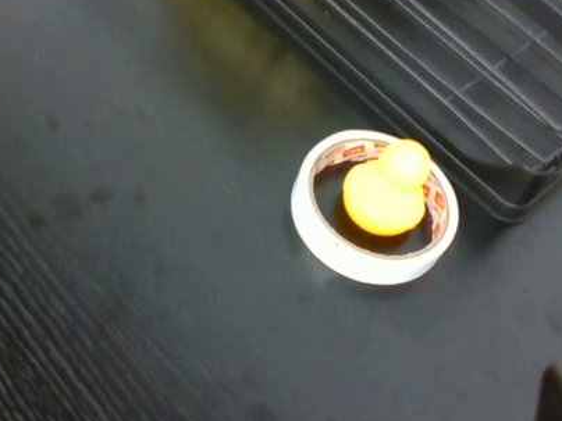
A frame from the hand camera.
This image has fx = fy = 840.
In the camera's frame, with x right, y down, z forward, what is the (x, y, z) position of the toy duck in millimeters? (65, -3, 458)
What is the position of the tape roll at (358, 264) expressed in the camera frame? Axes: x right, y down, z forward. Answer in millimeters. (49, 34, 443)
